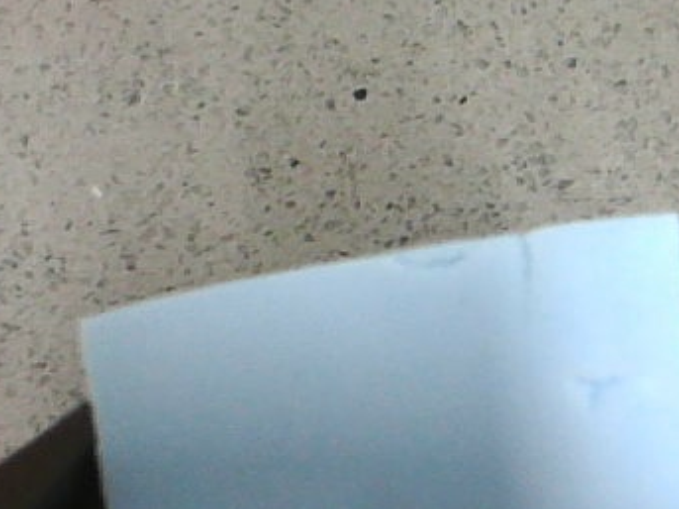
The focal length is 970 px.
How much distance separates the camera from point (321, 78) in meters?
0.239

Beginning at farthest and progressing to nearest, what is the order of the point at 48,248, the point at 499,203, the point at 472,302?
the point at 48,248
the point at 499,203
the point at 472,302

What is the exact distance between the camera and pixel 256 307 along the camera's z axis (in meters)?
0.091

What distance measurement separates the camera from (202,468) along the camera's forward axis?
0.297 ft

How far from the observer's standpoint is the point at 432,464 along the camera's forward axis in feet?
0.284

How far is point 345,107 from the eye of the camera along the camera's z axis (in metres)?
0.237

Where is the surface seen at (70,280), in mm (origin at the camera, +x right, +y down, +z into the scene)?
(-64, 6, 242)

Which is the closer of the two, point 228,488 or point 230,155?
point 228,488

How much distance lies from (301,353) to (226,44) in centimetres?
17.0

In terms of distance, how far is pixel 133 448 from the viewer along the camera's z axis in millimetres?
92

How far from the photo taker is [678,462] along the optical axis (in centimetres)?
8.6

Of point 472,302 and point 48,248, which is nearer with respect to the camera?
point 472,302

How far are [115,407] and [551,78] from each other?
0.530 feet

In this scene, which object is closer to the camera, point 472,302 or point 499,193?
point 472,302

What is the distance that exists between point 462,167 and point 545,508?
0.149 m

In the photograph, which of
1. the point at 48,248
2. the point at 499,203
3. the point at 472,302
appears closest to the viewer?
the point at 472,302

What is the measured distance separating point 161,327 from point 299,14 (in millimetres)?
166

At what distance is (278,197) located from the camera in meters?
0.235

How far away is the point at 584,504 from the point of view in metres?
0.085

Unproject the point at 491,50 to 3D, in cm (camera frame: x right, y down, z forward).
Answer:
(3.7, -4.9, 23.2)

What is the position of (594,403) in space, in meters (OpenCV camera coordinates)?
(0.023, 0.013, 0.086)

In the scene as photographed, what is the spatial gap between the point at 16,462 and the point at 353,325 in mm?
33
